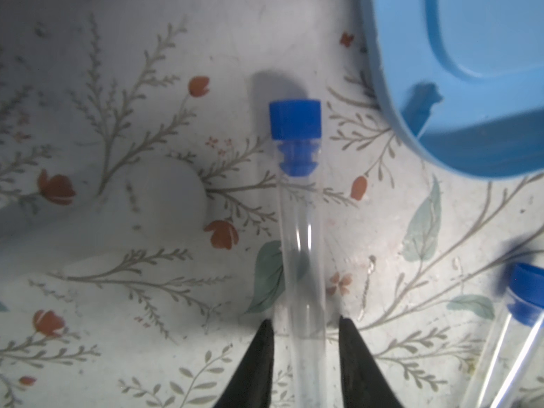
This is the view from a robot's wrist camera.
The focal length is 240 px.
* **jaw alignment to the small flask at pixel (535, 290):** right 3 in; up 1 in
